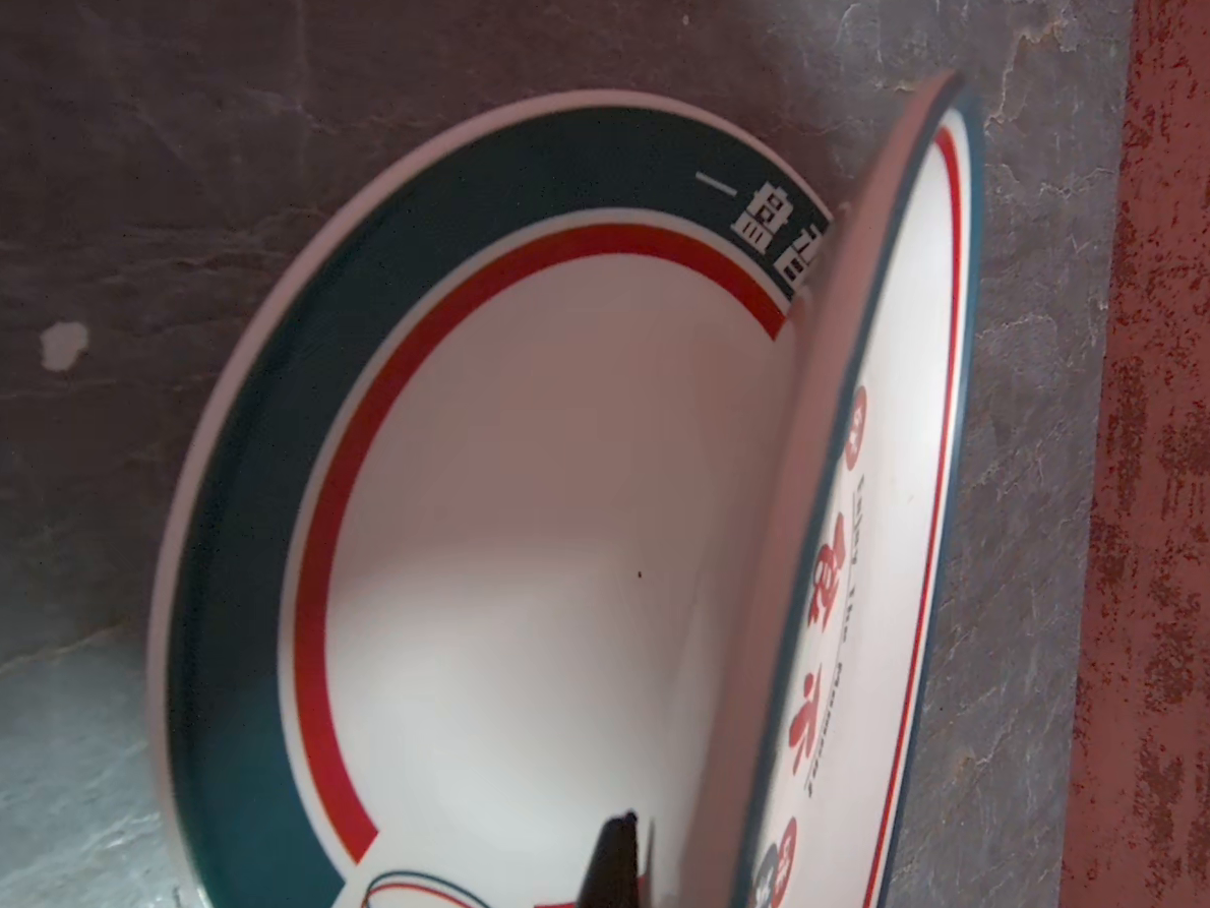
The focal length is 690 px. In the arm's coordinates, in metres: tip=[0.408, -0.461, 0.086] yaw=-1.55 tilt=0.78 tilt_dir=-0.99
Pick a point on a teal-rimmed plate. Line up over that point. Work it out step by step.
Teal-rimmed plate: at (238, 595)
Going straight down, the gripper lands at: (452, 707)
Error right in the picture ≈ -0.038 m
Error up in the picture ≈ 0.030 m
Picture right, in the arm's axes = (cos(yaw), sin(yaw)) = (cos(-1.55), sin(-1.55)) = (0.021, -1.000)
Picture up, in the arm's axes = (-sin(yaw), cos(yaw)) = (1.000, 0.021)
Move = error right × picture right + error up × picture up = -0.038 × (0.021, -1.000) + 0.030 × (1.000, 0.021) = (0.029, 0.039) m
Goal = tip + move = (0.408, -0.461) + (0.029, 0.039) = (0.437, -0.422) m
Distance to move = √(0.029² + 0.039²) = 0.049 m
Already lined up (within 0.02 m)? 0.049 ≥ 0.02, so no
